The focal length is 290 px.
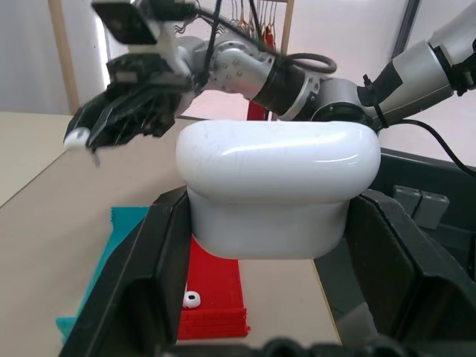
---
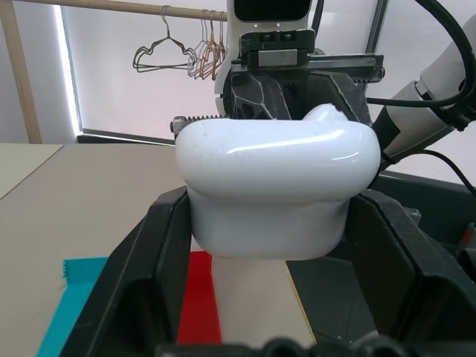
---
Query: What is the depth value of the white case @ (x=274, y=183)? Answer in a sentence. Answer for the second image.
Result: The camera is separated from the white case @ (x=274, y=183) by 7.5 centimetres.
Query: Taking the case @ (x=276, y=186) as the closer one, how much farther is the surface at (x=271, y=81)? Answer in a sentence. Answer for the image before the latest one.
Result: The front-to-back separation from the case @ (x=276, y=186) back to the surface at (x=271, y=81) is 24.9 centimetres.
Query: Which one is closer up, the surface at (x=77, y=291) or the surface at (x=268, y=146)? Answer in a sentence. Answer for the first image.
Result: The surface at (x=77, y=291) and the surface at (x=268, y=146) differ in depth, and the closer of them is the surface at (x=268, y=146).
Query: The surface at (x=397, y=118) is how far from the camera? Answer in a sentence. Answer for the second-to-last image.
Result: The range from the camera to the surface at (x=397, y=118) is 32.5 centimetres.
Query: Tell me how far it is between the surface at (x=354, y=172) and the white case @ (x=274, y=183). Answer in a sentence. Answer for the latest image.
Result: The 3D distance between the surface at (x=354, y=172) and the white case @ (x=274, y=183) comes to 2.0 centimetres.
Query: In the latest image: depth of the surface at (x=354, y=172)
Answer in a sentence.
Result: The range from the camera to the surface at (x=354, y=172) is 7.4 centimetres.
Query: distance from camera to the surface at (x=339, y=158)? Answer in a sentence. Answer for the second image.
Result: In camera coordinates, the surface at (x=339, y=158) has a depth of 7.3 centimetres.
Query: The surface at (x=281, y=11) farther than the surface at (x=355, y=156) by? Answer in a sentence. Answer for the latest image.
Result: Seen from the camera, the surface at (x=281, y=11) lies further off than the surface at (x=355, y=156) by about 8.1 centimetres.
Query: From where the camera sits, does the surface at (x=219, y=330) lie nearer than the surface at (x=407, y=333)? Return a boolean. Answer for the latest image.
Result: false
